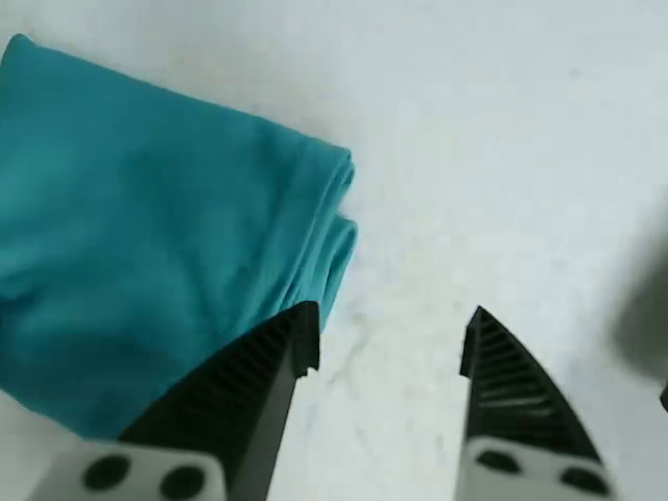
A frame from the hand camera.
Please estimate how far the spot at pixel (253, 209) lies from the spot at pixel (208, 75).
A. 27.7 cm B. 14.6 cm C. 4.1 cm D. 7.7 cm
D.
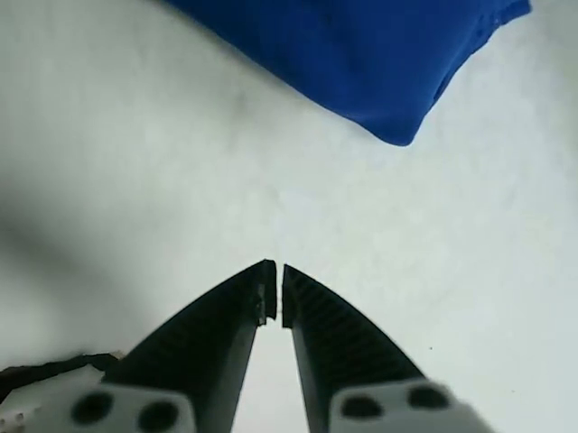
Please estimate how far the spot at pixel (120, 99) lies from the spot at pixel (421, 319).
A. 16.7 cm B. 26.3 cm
A.
